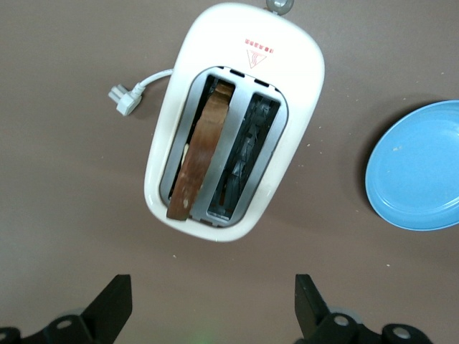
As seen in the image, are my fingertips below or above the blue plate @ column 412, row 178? below
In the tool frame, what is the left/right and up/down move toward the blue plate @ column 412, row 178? right: 11.0 inches; up: 1.4 inches
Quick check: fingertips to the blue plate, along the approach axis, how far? approximately 10.0 inches
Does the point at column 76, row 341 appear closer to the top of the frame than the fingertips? no
